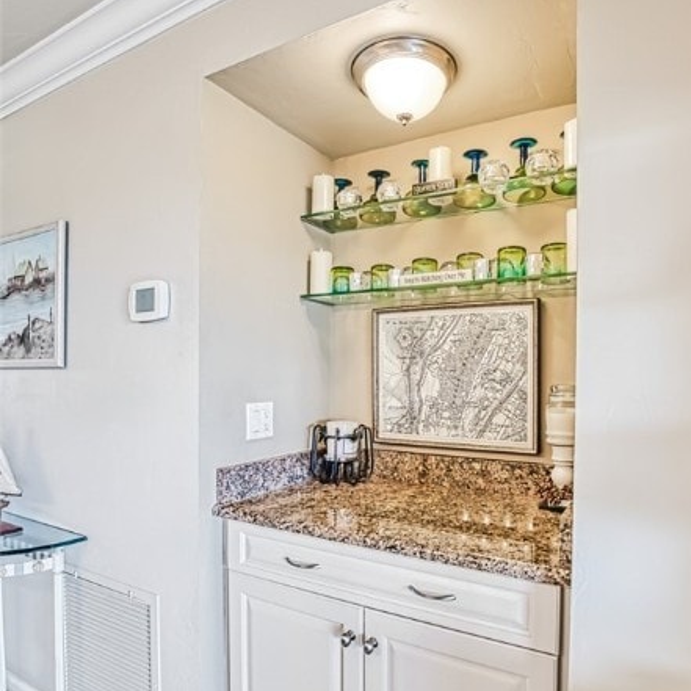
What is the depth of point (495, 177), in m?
1.561
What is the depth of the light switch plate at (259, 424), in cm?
174.3
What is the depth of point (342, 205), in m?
1.843
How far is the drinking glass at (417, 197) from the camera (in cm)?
179.0
